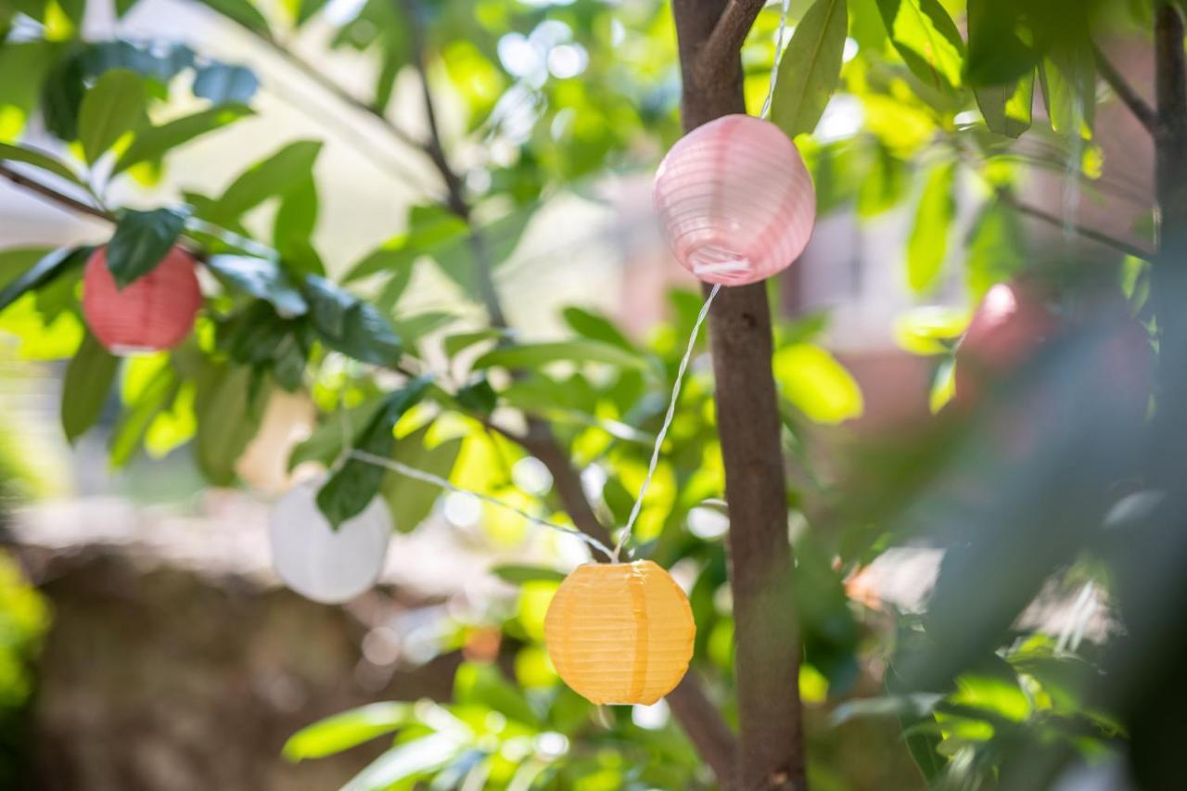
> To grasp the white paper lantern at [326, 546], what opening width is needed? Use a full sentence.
To grasp the white paper lantern at [326, 546], the gripper must open about 7.6 cm.
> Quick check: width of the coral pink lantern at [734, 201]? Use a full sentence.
The coral pink lantern at [734, 201] is roughly 7.8 cm across.
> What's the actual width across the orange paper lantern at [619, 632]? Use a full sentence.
The width of the orange paper lantern at [619, 632] is 7.3 cm.
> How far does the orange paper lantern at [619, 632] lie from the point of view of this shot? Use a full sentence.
The orange paper lantern at [619, 632] appears at a camera distance of 76.3 cm.
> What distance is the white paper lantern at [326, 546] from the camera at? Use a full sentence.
Measured from the camera, the white paper lantern at [326, 546] is 98.7 cm away.
